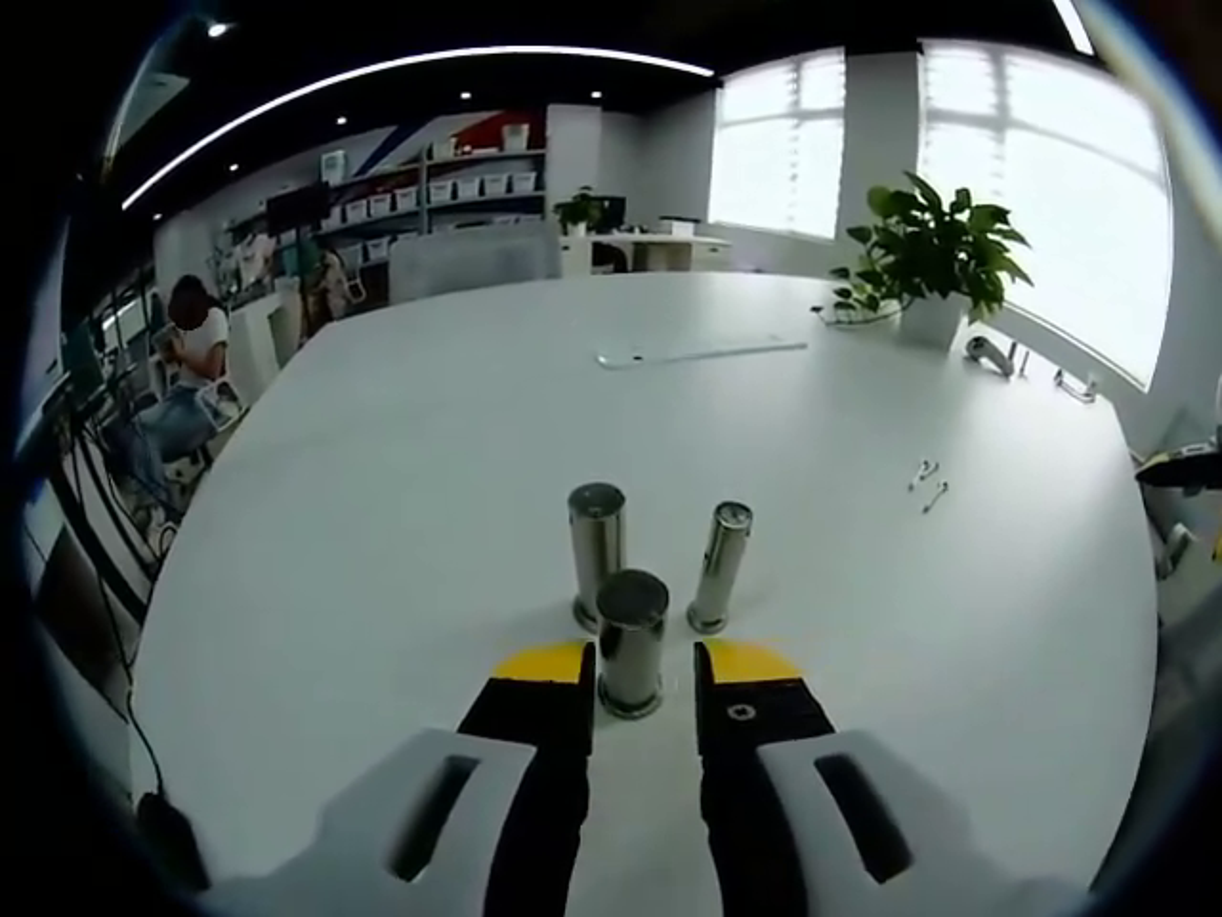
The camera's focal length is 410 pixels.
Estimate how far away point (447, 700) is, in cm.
12.7
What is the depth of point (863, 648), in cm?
15.0
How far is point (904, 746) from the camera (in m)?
0.11
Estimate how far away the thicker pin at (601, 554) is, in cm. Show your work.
True size ≈ 1.8 cm
Endpoints: (573, 554), (623, 554)
Apparent size = 623 − 573 = 50 px
Distance = focal length × true size / apparent size = 410 × 1.8 / 50 = 14.8 cm
